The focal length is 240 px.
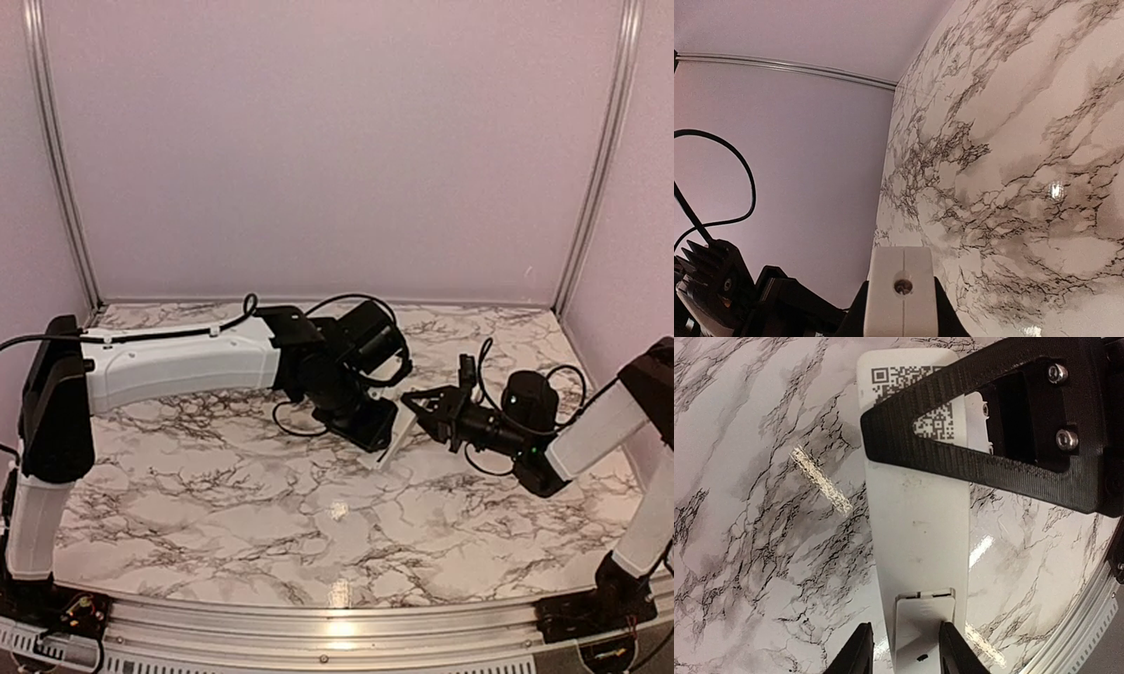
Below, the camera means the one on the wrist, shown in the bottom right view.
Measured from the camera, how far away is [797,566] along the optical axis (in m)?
0.182

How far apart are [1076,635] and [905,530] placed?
0.332 meters

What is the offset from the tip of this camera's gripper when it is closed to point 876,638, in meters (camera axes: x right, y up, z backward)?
(-0.025, -0.062, -0.098)

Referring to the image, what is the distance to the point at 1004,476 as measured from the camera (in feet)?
0.217

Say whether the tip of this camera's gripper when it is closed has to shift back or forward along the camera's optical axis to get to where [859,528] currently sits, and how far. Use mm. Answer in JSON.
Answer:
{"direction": "forward", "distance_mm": 100}

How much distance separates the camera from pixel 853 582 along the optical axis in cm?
19.0

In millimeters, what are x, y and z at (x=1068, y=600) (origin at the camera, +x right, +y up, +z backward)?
(209, -113, -235)

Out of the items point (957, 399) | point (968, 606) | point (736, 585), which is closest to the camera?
point (957, 399)

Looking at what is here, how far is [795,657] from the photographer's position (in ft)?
0.578

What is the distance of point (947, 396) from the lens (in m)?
0.064

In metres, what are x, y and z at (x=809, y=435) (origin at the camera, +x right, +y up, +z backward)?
(-0.081, 0.065, -0.188)

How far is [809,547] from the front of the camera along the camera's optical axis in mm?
185

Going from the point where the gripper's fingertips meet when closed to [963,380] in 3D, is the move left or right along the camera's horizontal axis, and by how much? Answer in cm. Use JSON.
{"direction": "right", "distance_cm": 1.7}

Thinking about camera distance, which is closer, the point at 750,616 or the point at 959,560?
the point at 959,560

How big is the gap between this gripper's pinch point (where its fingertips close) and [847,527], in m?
0.116

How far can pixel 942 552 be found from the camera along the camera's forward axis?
0.083 m

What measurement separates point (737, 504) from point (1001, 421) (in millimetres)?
207

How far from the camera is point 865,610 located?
19.1cm

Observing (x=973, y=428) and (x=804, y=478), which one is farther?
(x=973, y=428)

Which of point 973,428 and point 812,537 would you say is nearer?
point 812,537

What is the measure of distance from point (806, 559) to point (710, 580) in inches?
4.06

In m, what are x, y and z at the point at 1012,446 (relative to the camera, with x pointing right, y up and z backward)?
(0.047, 0.028, -0.092)

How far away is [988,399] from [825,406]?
14.9 centimetres

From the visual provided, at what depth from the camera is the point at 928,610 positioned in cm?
9.0

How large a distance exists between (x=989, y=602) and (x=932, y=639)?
0.143m

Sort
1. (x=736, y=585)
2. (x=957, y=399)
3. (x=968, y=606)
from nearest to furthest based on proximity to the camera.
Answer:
(x=957, y=399), (x=736, y=585), (x=968, y=606)

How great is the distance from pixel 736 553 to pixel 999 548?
24.5 centimetres
